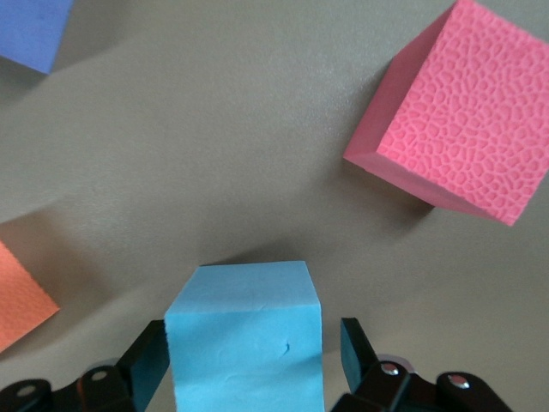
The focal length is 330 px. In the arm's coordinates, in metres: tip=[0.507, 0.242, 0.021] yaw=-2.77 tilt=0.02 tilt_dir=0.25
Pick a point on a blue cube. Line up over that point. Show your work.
Blue cube: pixel (244, 336)
Where the gripper would land: (254, 328)
Offset right in the picture ≈ -0.001 m
Offset up in the picture ≈ 0.013 m (measured parallel to the ground, though from here the point appears below the landing spot)
Picture right, in the arm's axes = (cos(yaw), sin(yaw)) = (cos(-2.77), sin(-2.77)) = (-0.932, -0.363)
Picture up, in the arm's axes = (-sin(yaw), cos(yaw)) = (0.363, -0.932)
Move = offset right · picture right + offset up · picture up = -0.001 · (-0.932, -0.363) + 0.013 · (0.363, -0.932) = (0.006, -0.012) m
New position = tip + move = (0.507, 0.242) + (0.006, -0.012) = (0.513, 0.230) m
Length of the move = √(0.006² + (-0.012)²) = 0.013 m
Already lined up (within 0.02 m)? 0.013 < 0.02, so yes
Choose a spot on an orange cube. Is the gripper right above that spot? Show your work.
Orange cube: pixel (21, 296)
Where the gripper would land: (254, 328)
Offset right in the picture ≈ -0.122 m
Offset up in the picture ≈ 0.013 m
Picture right, in the arm's axes = (cos(yaw), sin(yaw)) = (cos(-2.77), sin(-2.77)) = (-0.932, -0.363)
Picture up, in the arm's axes = (-sin(yaw), cos(yaw)) = (0.363, -0.932)
Move = offset right · picture right + offset up · picture up = -0.122 · (-0.932, -0.363) + 0.013 · (0.363, -0.932) = (0.118, 0.032) m
New position = tip + move = (0.507, 0.242) + (0.118, 0.032) = (0.625, 0.274) m
Length of the move = √(0.118² + 0.032²) = 0.122 m
Lined up (within 0.02 m)? 0.122 ≥ 0.02, so no
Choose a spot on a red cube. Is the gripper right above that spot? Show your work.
Red cube: pixel (455, 112)
Where the gripper would land: (254, 328)
Offset right in the picture ≈ 0.076 m
Offset up in the picture ≈ 0.098 m
Picture right, in the arm's axes = (cos(yaw), sin(yaw)) = (cos(-2.77), sin(-2.77)) = (-0.932, -0.363)
Picture up, in the arm's axes = (-sin(yaw), cos(yaw)) = (0.363, -0.932)
Move = offset right · picture right + offset up · picture up = 0.076 · (-0.932, -0.363) + 0.098 · (0.363, -0.932) = (-0.035, -0.119) m
New position = tip + move = (0.507, 0.242) + (-0.035, -0.119) = (0.472, 0.123) m
Length of the move = √((-0.035)² + (-0.119)²) = 0.124 m
Lined up (within 0.02 m)? 0.124 ≥ 0.02, so no
